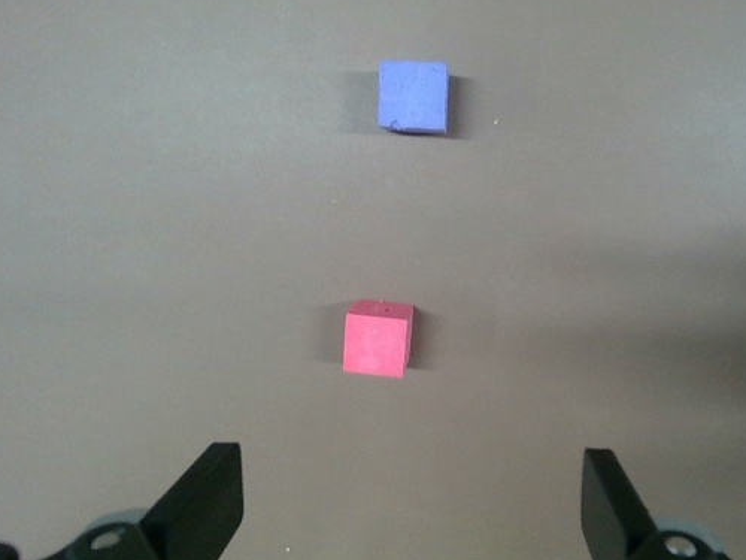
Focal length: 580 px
- the purple cube seen at [414, 96]_width (metres): 0.066
- lens-to-purple cube seen at [414, 96] distance (metres): 0.520
- estimated 3D distance, the red-pink cube seen at [378, 339] to the purple cube seen at [414, 96] (metres): 0.230
